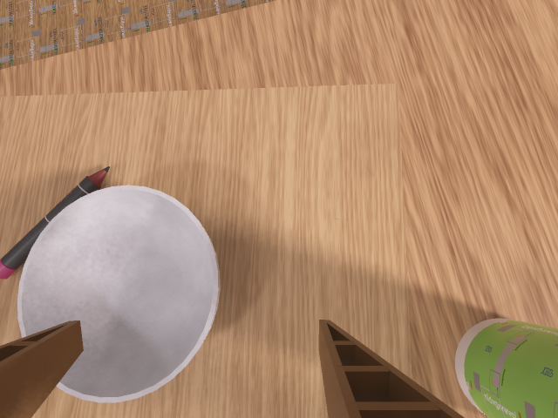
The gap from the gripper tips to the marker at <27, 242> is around 24cm.
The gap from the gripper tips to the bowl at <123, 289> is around 18cm.
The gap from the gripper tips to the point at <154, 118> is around 24cm.
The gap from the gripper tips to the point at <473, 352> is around 18cm.
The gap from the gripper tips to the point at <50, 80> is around 32cm.
